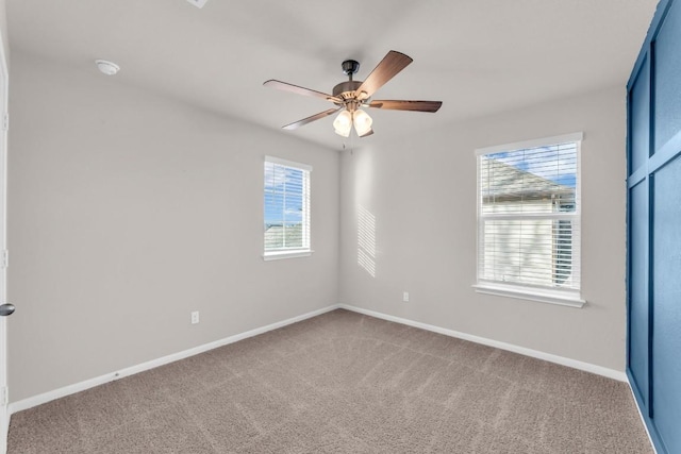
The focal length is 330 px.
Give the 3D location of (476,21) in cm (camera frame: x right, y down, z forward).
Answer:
(78, -118, 187)

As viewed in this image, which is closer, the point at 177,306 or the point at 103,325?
the point at 103,325

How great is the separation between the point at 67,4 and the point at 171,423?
98.7 inches

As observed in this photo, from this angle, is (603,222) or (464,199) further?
(464,199)

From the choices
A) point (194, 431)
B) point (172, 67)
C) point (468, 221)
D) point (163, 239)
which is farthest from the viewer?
point (468, 221)

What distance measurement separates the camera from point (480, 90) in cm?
278

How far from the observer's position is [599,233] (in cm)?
279

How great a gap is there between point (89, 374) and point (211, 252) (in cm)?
134

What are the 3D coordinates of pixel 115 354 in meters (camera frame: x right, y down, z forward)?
(-1.84, 1.04, 2.66)

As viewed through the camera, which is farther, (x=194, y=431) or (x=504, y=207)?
(x=504, y=207)

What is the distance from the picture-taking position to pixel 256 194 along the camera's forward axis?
3.73 m

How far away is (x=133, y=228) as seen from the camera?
275 centimetres

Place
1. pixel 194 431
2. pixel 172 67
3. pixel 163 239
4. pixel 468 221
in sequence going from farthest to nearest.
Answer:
pixel 468 221 > pixel 163 239 > pixel 172 67 > pixel 194 431

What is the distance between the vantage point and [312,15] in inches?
71.8

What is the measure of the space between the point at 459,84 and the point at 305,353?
2808 mm

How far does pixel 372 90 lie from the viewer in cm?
205

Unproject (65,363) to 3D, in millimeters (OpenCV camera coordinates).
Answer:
(-2039, 1010, 2414)

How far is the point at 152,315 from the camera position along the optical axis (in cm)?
290

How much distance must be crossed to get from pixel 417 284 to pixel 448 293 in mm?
405

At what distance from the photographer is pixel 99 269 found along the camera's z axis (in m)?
2.58

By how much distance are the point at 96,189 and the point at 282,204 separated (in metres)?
1.94

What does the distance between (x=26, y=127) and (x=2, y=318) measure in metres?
1.34

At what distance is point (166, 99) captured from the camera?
2945mm
